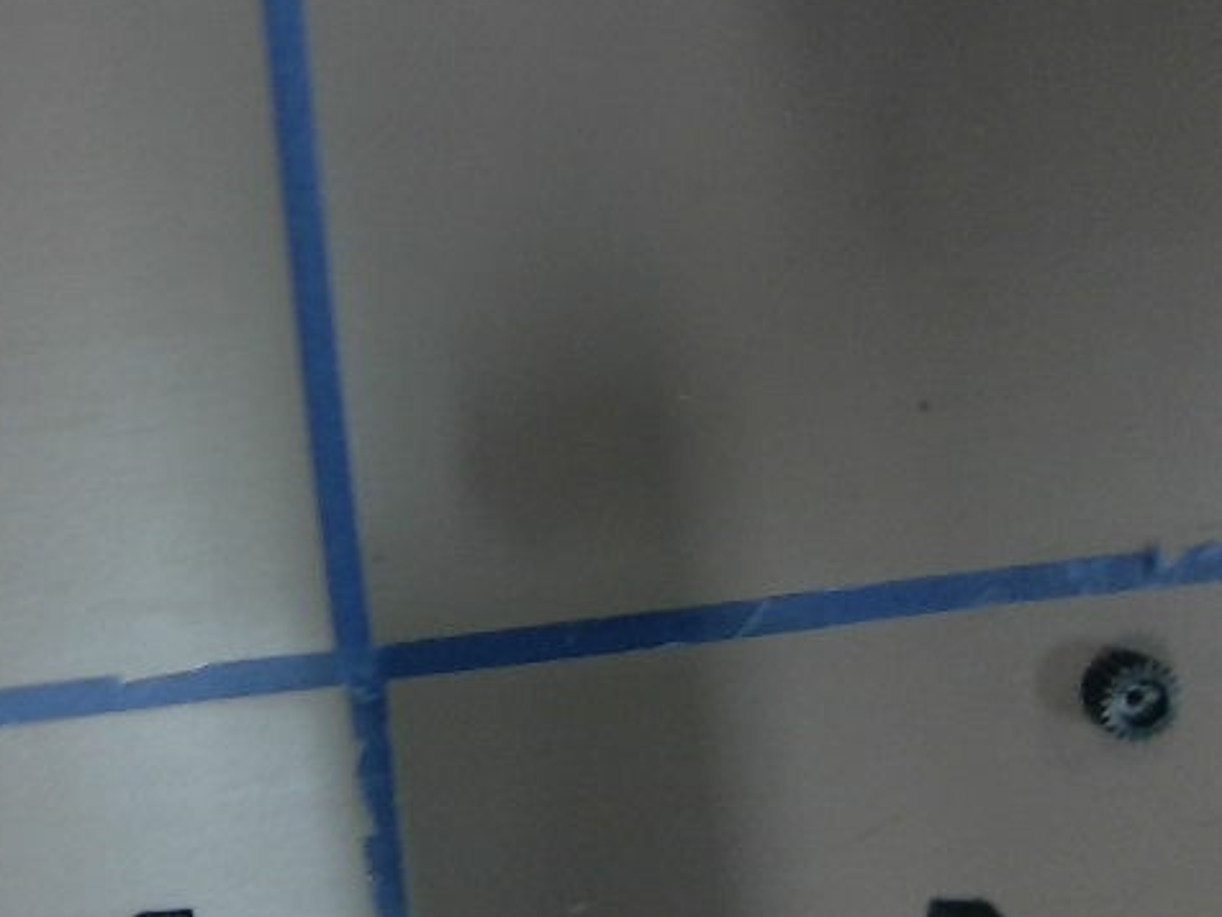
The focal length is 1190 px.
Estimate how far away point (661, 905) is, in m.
0.32
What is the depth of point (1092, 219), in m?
0.30
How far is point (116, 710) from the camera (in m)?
0.32
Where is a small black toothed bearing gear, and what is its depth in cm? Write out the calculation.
Location: (1130, 692)
Edge pixels: (1099, 724), (1161, 663)
Apparent size = √((1161 - 1099)² + (724 - 663)²) = 87 px
Physical size ≈ 2.3 cm
Distance = focal length · physical size / apparent size = 1190 · 2.3 / 87 = 31.5 cm
